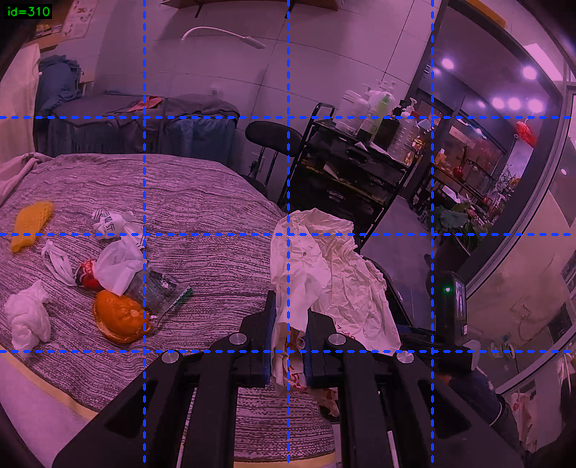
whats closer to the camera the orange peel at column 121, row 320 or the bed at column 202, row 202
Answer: Pretty sure it's the orange peel.
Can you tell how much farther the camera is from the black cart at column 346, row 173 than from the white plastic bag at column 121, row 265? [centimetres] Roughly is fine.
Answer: Around 47cm deeper.
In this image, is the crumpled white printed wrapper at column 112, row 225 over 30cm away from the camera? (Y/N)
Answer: N
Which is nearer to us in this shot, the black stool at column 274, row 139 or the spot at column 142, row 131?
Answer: The closer one is the spot at column 142, row 131.
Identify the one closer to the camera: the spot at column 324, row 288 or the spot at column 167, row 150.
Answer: The spot at column 324, row 288.
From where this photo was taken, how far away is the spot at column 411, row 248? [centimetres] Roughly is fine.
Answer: Roughly 227cm.
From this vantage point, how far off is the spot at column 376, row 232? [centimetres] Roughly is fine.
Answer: Roughly 224cm from the viewpoint.
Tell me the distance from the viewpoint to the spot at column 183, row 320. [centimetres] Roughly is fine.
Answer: The spot at column 183, row 320 sits about 19cm away.
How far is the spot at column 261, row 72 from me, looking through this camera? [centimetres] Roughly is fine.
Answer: That's 95cm.
